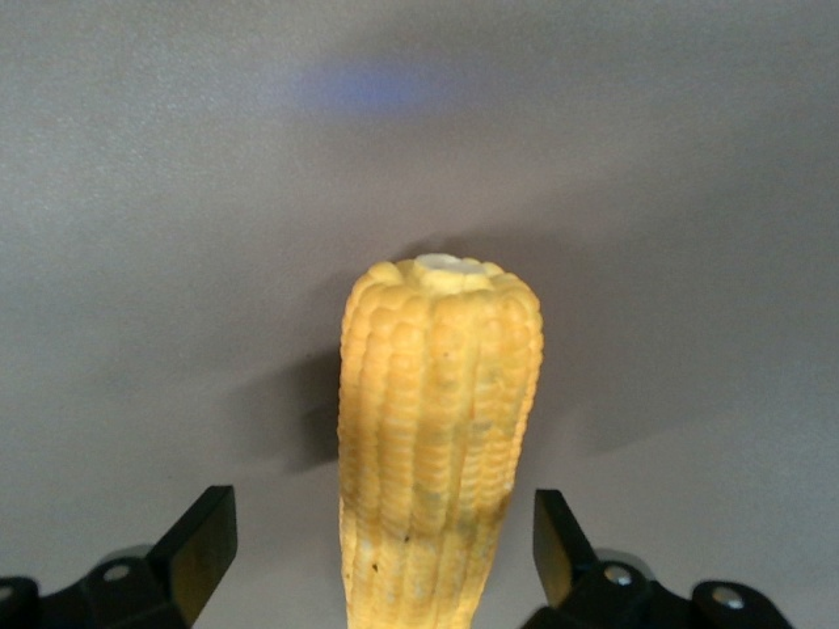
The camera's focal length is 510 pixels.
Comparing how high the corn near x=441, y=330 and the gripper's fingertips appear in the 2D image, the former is higher.
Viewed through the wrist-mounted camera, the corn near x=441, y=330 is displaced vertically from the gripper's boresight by 62 mm up.
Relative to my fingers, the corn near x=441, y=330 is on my right.
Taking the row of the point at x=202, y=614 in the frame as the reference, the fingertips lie above it.
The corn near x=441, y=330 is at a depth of 114 mm.
